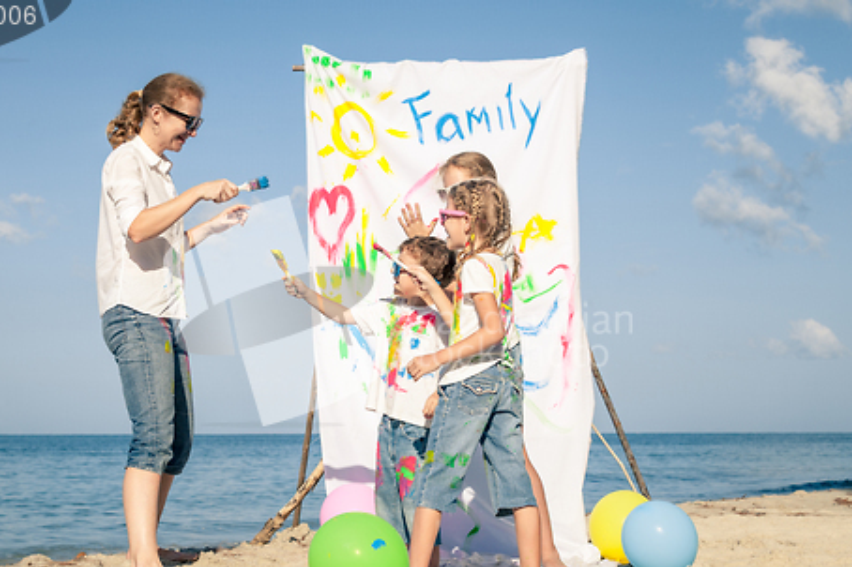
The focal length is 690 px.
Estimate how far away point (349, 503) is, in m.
3.408
